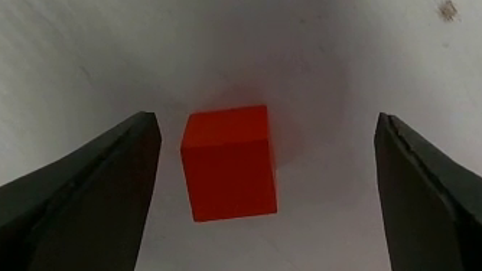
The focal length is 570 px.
1. Which way should the end effector shift to line up with the small orange cube located at column 228, row 162, left or right?
left
